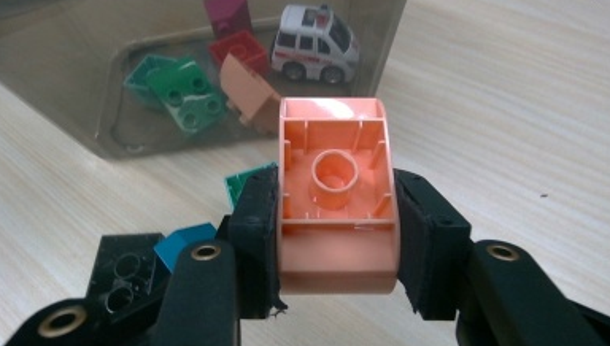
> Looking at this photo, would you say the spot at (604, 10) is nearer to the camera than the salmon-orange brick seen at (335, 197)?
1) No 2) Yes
1
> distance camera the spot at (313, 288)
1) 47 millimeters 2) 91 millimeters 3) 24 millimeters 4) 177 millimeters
2
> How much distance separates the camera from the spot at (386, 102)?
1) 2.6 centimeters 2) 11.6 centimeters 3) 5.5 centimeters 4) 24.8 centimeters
4
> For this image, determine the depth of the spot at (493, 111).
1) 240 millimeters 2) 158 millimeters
1
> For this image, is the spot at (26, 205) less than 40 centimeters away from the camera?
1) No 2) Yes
2
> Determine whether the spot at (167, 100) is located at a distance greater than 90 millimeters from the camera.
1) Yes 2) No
1
